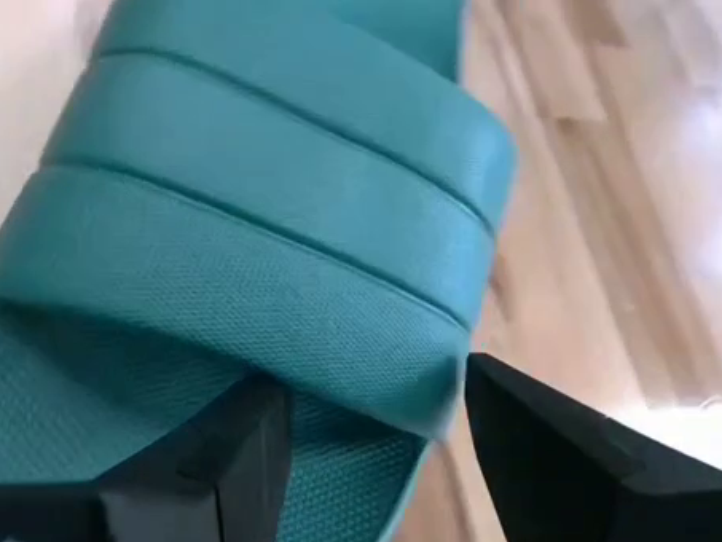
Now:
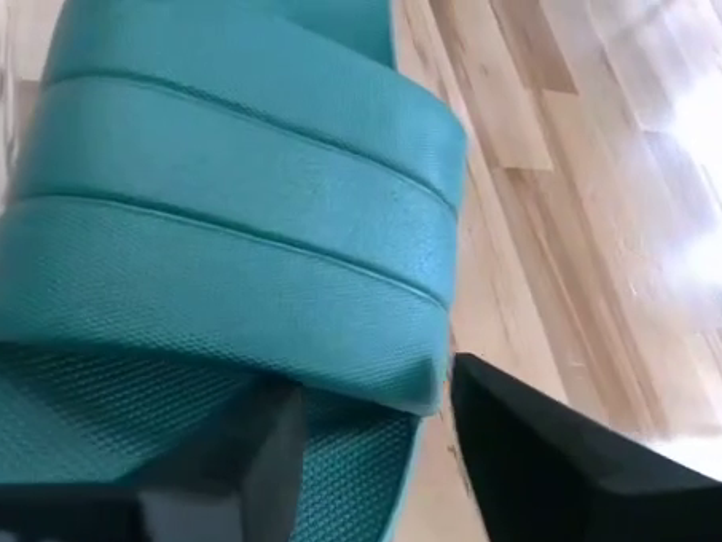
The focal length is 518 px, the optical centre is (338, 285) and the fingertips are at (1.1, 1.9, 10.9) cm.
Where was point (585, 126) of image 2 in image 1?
[639, 81]
